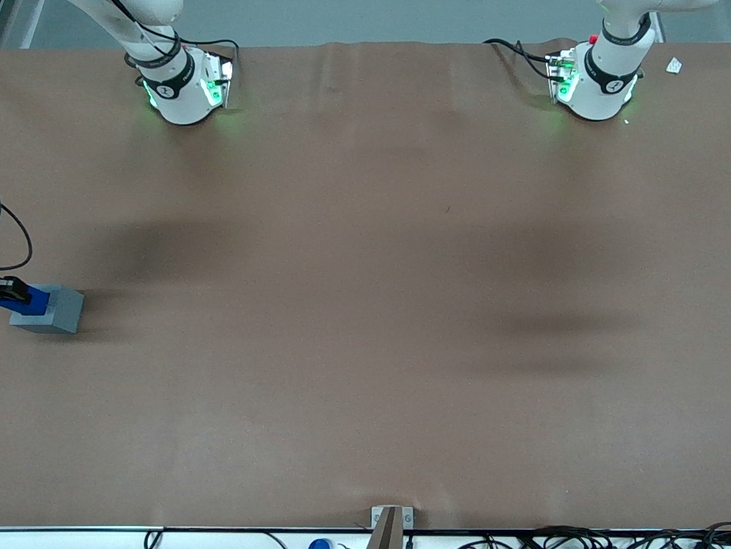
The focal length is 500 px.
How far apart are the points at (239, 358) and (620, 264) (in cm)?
87.3
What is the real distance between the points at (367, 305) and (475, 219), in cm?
32.6
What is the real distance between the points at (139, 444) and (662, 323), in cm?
112.7
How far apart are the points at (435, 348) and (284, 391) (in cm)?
33.0
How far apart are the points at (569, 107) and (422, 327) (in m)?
0.688
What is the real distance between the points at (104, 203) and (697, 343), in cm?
139.0
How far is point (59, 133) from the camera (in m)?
1.295
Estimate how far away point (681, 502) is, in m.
0.962
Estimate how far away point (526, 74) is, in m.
1.335
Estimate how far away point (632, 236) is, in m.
1.160
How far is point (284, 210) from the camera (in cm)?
120.3
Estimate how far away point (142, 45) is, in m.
1.065
